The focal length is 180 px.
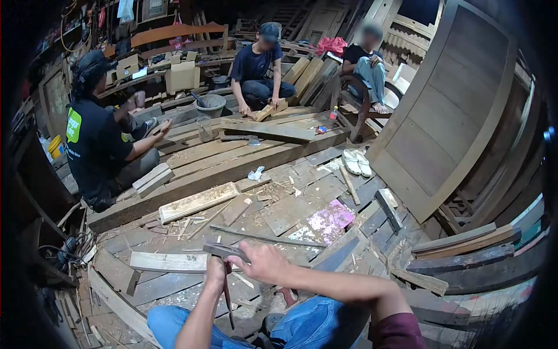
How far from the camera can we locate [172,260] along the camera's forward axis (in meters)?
0.634

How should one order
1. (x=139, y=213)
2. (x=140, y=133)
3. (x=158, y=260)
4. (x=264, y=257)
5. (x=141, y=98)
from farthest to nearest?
(x=140, y=133), (x=141, y=98), (x=139, y=213), (x=158, y=260), (x=264, y=257)

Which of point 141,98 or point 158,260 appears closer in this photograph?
point 158,260

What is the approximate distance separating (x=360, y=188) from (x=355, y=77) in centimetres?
100.0

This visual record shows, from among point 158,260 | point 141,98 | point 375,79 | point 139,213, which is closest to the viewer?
point 158,260

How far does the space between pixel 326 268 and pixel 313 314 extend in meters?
0.479

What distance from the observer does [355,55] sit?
1391mm

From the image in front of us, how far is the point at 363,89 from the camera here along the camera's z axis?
1.323m

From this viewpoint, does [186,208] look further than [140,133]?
No

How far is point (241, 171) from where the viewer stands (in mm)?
1072

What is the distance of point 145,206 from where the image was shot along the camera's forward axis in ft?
2.450

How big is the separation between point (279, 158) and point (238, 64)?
2.936 feet

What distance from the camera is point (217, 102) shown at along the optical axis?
4.925 ft

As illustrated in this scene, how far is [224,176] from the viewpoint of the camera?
102.8 centimetres

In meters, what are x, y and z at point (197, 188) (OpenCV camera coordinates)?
(-0.479, 0.084, 0.924)

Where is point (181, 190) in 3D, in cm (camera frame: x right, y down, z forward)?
(-55.0, 9.5, 85.1)

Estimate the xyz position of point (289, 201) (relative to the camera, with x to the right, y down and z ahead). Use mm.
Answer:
(40, 165, 1048)

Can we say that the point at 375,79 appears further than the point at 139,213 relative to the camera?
Yes

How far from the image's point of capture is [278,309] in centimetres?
62.2

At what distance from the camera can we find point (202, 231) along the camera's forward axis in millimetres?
815

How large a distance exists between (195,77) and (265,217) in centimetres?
145.3

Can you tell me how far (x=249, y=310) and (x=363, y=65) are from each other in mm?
1792

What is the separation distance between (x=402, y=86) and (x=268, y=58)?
1515mm
